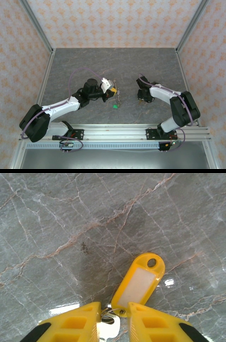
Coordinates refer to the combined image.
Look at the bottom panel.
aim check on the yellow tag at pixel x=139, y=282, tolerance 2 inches Yes
